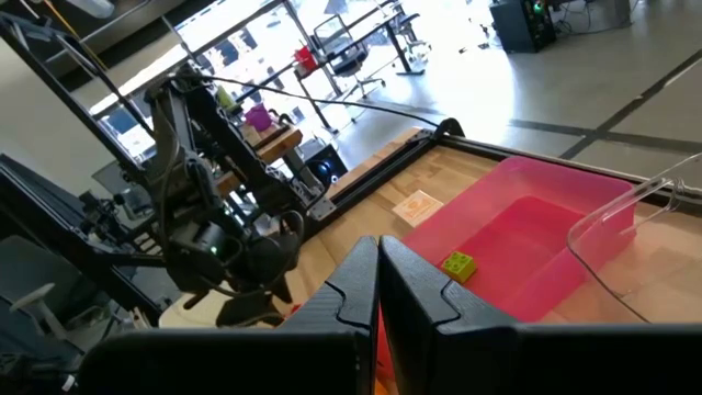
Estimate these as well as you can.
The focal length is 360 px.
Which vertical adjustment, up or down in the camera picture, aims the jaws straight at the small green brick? down
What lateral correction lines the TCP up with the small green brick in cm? right: 13.4
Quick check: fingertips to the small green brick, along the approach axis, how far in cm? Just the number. 31.6
